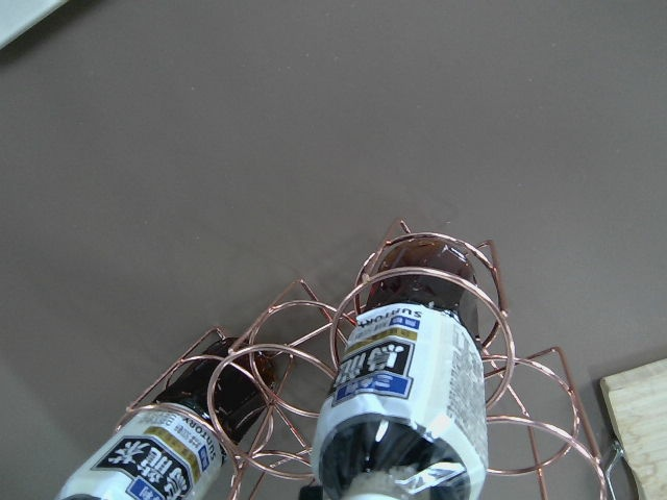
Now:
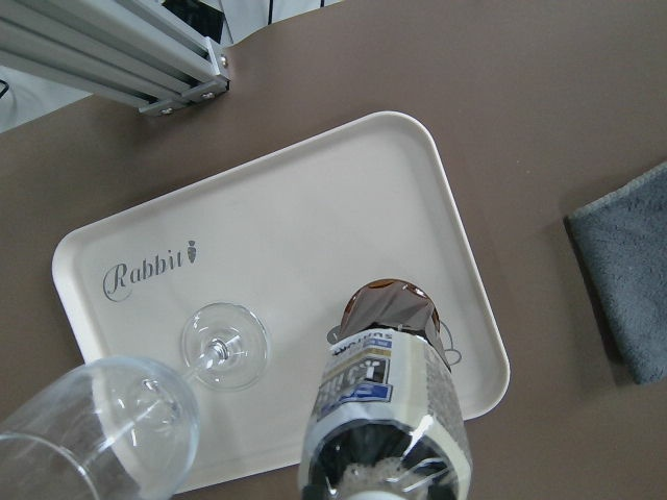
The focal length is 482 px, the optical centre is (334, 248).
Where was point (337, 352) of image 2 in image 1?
moved
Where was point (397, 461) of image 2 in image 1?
moved
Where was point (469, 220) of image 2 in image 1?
out of view
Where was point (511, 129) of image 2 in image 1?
out of view
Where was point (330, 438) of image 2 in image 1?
moved
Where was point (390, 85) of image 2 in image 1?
out of view
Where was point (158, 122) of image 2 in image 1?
out of view
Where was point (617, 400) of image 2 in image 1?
out of view
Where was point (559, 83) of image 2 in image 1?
out of view
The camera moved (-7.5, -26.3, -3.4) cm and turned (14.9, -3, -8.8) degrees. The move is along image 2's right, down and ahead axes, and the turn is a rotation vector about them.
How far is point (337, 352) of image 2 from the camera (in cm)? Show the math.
Match in image 1: it moved, so can't triangulate
Estimated depth ~ 21.1 cm
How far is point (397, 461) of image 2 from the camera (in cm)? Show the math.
Match in image 1: it moved, so can't triangulate
Estimated depth ~ 14.8 cm
